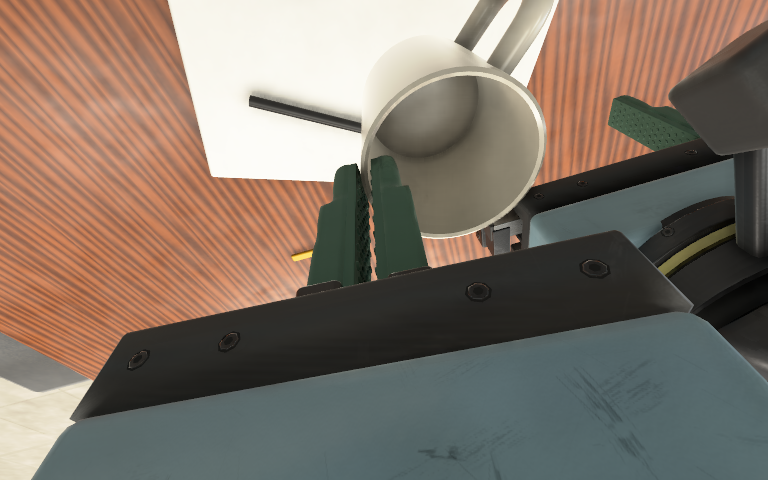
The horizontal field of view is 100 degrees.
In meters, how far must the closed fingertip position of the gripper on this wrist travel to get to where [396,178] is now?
0.026

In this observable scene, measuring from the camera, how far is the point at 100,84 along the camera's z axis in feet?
1.400

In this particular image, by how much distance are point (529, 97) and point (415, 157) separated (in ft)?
0.355

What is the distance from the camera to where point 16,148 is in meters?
0.464

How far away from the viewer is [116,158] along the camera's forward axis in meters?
0.490

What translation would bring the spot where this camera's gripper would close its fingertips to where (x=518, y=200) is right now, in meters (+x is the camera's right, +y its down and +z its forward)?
(0.070, 0.009, 0.003)

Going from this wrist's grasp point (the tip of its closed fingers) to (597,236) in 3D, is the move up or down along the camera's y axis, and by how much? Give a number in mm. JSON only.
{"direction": "down", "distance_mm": 27}

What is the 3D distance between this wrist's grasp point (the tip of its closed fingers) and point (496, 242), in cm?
7.3

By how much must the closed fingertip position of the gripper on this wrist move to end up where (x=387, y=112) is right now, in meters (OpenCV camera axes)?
(0.008, -0.020, -0.027)

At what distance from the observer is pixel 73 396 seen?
2196 mm

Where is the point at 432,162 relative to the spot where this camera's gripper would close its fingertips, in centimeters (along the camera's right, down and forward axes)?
(4.0, -2.4, 6.9)

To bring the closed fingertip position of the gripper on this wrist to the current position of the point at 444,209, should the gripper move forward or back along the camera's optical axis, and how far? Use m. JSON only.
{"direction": "forward", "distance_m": 0.030}

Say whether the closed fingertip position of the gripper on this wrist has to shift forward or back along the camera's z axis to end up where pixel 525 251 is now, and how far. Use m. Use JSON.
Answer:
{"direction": "back", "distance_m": 0.085}

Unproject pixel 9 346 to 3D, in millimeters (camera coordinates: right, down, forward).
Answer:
(-1179, 335, 1018)

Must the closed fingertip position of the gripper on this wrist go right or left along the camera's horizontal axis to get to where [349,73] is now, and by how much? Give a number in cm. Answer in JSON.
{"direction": "left", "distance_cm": 4.1}

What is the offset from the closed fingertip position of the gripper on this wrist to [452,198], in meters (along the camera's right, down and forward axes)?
(0.046, 0.004, 0.035)

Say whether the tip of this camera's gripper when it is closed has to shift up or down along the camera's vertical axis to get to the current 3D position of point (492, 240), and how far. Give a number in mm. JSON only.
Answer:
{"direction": "down", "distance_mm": 28}

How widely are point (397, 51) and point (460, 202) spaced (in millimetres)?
85

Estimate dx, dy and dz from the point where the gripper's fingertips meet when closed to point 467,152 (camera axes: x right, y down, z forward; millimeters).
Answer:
(60, -27, 54)

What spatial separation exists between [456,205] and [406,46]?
86 millimetres
